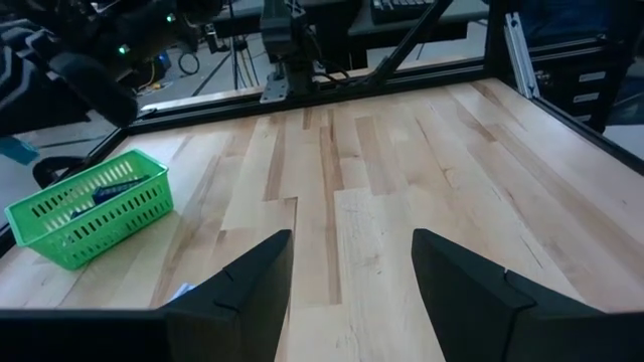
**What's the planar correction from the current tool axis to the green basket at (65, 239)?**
Shift 10.7 inches left and 4.3 inches down.

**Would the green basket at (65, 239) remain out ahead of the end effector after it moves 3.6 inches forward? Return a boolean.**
true

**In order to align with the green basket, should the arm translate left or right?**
From what I can see, left.

